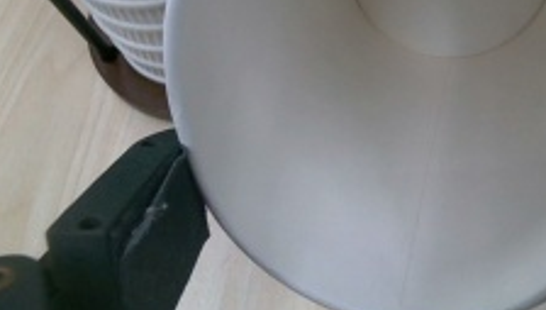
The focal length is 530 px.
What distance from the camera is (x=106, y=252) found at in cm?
7.0

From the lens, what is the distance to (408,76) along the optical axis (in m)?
0.14

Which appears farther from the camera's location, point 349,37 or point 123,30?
point 123,30

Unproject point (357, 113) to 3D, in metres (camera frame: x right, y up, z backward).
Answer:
(0.021, 0.010, -0.129)

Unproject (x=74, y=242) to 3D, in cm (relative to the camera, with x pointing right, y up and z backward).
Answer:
(-2.5, -1.1, -7.0)

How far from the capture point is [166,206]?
0.277ft

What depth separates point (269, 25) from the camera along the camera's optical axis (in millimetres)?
100

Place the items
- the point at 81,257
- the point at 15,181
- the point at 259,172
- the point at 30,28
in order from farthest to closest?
the point at 30,28, the point at 15,181, the point at 259,172, the point at 81,257

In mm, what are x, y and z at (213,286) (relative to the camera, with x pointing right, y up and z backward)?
(-23, -53, -223)

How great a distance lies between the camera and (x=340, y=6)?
0.405 feet

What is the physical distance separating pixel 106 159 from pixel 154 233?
177 millimetres

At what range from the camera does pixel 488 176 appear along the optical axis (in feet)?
0.34

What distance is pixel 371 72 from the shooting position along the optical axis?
0.14 meters

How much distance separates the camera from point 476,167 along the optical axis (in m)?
0.11

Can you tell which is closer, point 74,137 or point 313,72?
point 313,72

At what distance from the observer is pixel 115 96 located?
25.9 centimetres

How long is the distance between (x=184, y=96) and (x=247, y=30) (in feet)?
0.06

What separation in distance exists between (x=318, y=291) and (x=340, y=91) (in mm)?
54

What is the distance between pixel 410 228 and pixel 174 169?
1.91 inches

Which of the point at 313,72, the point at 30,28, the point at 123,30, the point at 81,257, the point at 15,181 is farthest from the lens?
the point at 30,28

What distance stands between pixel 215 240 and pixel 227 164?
13.9 cm

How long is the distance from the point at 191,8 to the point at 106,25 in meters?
0.14

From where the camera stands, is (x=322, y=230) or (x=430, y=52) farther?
(x=430, y=52)
